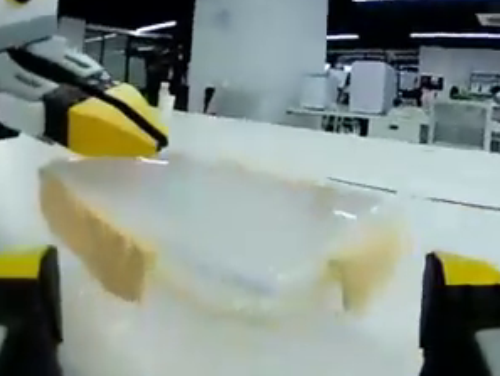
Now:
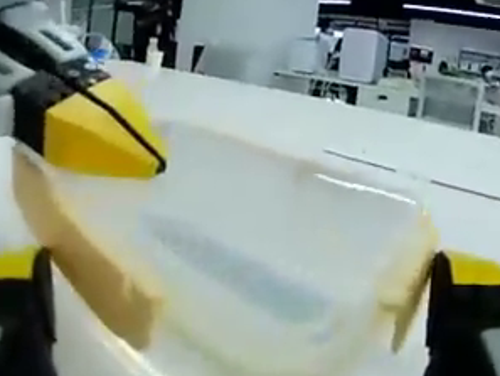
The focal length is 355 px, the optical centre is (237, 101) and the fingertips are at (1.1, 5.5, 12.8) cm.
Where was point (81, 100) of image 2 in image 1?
[97, 101]
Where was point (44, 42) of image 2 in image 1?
[67, 64]
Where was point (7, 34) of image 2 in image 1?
[35, 61]
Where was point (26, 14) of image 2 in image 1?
[49, 45]
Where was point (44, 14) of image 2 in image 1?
[64, 45]
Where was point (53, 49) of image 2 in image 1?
[74, 68]
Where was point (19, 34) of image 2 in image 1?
[45, 60]
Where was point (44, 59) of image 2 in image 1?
[67, 75]
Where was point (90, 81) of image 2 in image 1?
[106, 86]
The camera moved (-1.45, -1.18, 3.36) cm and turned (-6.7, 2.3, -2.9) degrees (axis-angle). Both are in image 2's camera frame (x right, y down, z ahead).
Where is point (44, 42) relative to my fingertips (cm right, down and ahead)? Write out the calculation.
Match in image 1: (67, 64)
Lens distortion: too large to triangulate
Depth by eye ≈ 15.8 cm
Right of the camera ≈ -9.7 cm
Down from the camera ≈ -3.0 cm
From the fingertips = (right, down, depth) - fingertips = (-9.7, -3.0, 15.8) - (1.1, 5.5, 12.8) = (-10.8, -8.5, 3.0) cm
Between the fingers? no
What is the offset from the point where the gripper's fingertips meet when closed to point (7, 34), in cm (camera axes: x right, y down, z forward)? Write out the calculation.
Match in image 1: (35, 61)
Lens distortion: too large to triangulate
Depth by eye ≈ 15.6 cm
Right of the camera ≈ -12.1 cm
Down from the camera ≈ -3.5 cm
From the fingertips = (right, down, depth) - fingertips = (-12.1, -3.5, 15.6) - (1.1, 5.5, 12.8) = (-13.2, -9.0, 2.8) cm
Between the fingers? no
